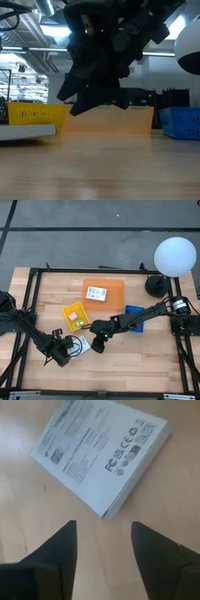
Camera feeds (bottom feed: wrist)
(1) Vertical offset of the white labelled packet at (97, 455) w.r.t. gripper axis, tool frame. (in centimeters)
Solution: up by 3.7 cm
(2) Please estimate how far the white labelled packet at (97, 455) lies ahead of the gripper tips along its pointing axis. (in centimeters)
Solution: ~5.9 cm
(3) Relative to the gripper, how far over to the left or right is the white labelled packet at (97, 455)? (in centimeters)
Solution: left by 0.5 cm
